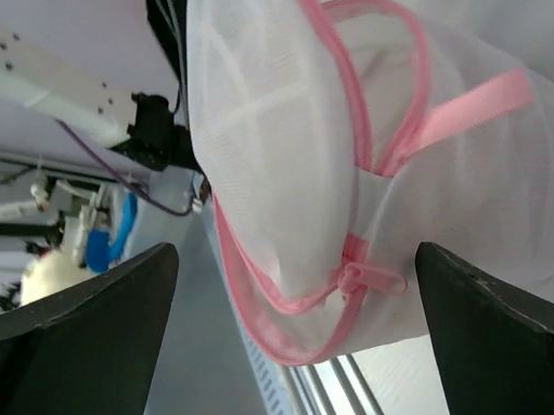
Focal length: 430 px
Query: How far to the side of the end effector does the laundry bag at pixel [363, 131] lie, in cm? Format: JSON Count right as positive.
Result: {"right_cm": 2.2}
Query: In gripper-forward terms, how far away is the laundry bag at pixel [363, 131] from the tips, in cm? Format: JSON
Result: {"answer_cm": 2.1}
